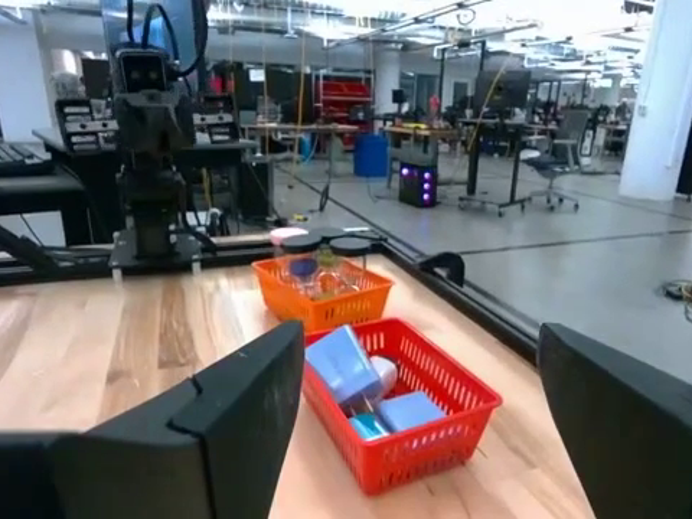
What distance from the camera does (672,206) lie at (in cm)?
493.2

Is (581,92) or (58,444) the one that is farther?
(581,92)

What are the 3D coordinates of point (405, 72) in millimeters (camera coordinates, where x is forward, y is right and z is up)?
(4996, 651, 2010)

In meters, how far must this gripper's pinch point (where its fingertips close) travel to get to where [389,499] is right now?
0.25

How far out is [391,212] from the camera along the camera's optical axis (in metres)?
4.87

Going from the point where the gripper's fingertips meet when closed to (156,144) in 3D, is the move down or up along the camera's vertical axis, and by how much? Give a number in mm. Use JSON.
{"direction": "up", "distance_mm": 142}

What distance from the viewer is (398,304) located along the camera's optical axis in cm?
62.2

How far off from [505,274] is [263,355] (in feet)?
11.23

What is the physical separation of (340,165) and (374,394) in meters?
5.23

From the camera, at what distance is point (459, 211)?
196.74 inches

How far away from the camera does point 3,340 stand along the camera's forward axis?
1.690 feet

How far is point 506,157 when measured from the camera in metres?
5.69

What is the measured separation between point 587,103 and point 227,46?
3919 mm

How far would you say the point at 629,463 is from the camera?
7.0 centimetres

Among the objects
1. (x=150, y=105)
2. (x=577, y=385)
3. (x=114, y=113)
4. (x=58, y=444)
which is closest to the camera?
(x=58, y=444)

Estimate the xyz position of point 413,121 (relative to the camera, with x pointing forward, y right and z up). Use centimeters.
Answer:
(498.6, 72.7, 147.8)

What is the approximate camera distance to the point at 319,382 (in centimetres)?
35.4

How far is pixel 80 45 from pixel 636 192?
566.5 centimetres

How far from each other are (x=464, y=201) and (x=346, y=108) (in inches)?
63.63

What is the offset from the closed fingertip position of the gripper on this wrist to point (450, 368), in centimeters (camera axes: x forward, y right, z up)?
(26.7, 6.7, -7.0)

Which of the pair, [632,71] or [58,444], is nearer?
[58,444]

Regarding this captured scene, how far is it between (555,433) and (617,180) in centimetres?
616.9

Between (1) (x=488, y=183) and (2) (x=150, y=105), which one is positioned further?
(1) (x=488, y=183)

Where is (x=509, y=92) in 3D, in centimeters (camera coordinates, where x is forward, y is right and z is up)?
(455.5, 163.8, 166.2)

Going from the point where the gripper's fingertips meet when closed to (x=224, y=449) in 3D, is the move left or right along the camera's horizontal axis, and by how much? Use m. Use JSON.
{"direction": "left", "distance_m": 0.035}

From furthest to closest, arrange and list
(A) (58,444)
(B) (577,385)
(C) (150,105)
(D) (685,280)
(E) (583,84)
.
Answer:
(E) (583,84) > (D) (685,280) > (C) (150,105) > (B) (577,385) > (A) (58,444)

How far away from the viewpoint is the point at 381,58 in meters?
4.87
